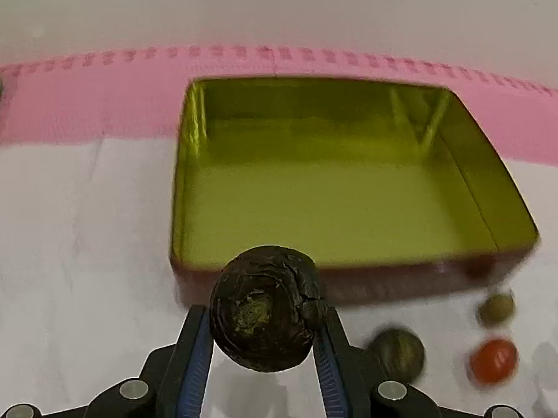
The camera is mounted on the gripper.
Work out how far the square golden tin tray at (382,180) is from the camera's viewpoint. Reply in plain English.
The camera sees the square golden tin tray at (382,180) at a depth of 30.0 cm.
How wide does the hand have to open to take the dark wrinkled round fruit at (267,299)? Reply in plain English.
The estimated width of the dark wrinkled round fruit at (267,299) is 3.4 cm.
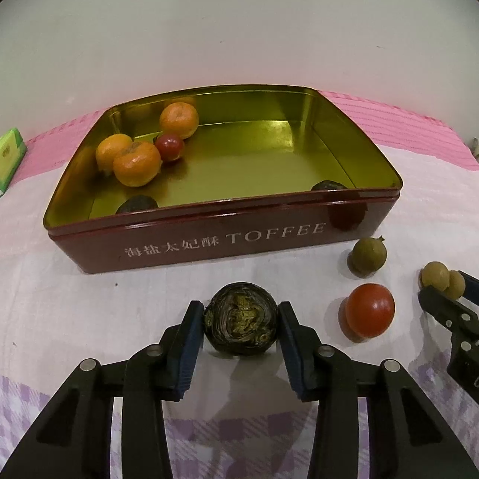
Work out how far the larger orange at (137,164) is from the camera's viewpoint. Reply in plain English.
The camera sees the larger orange at (137,164) at a depth of 16.1 cm.
How wide does the hand have to open to take the dark fruit at (241,315)? Reply in plain English.
The estimated width of the dark fruit at (241,315) is 3.6 cm.
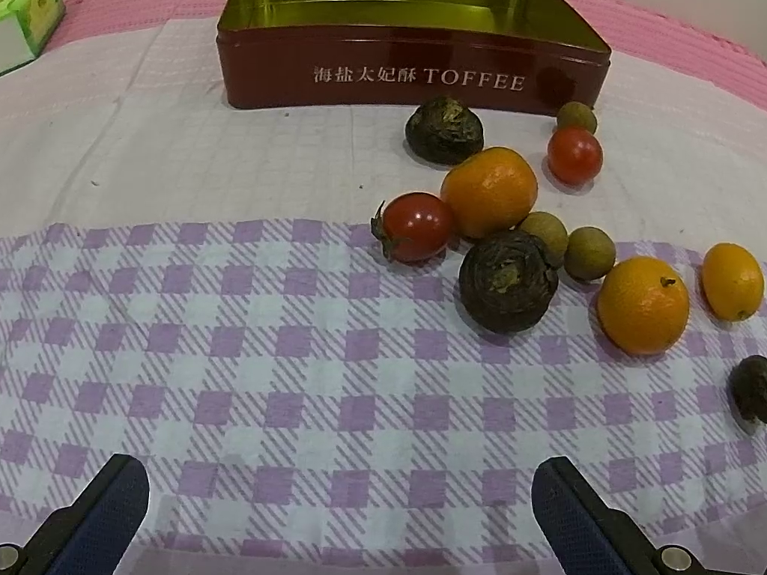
Work out how far the tomato at (413,227) is from the camera's viewpoint. Reply in plain English.
The camera sees the tomato at (413,227) at a depth of 17.1 cm.
How wide does the hand have to open to take the tomato at (413,227)? Reply in plain English.
The estimated width of the tomato at (413,227) is 3.1 cm.
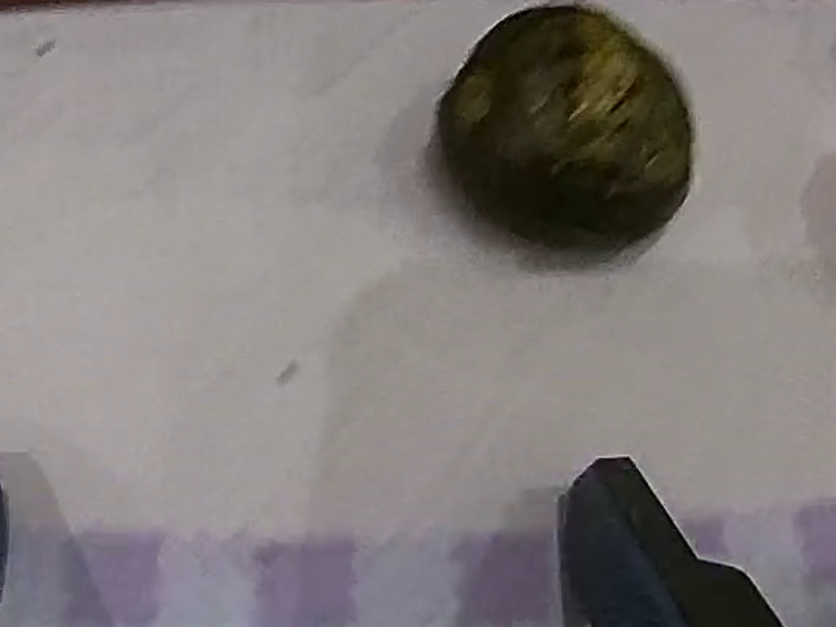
Work out how far the dark fruit at (565,120) is from the camera's viewpoint. Reply in plain English.
The camera sees the dark fruit at (565,120) at a depth of 12.6 cm.
